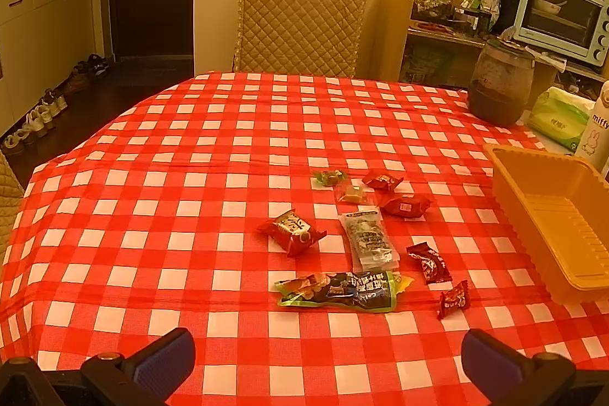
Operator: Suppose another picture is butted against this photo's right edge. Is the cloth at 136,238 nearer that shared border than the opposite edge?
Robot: no
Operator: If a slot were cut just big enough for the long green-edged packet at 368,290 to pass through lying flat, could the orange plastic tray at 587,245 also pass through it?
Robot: no
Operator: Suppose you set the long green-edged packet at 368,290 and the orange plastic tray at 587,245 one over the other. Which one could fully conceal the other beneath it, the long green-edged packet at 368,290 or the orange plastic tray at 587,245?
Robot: the orange plastic tray
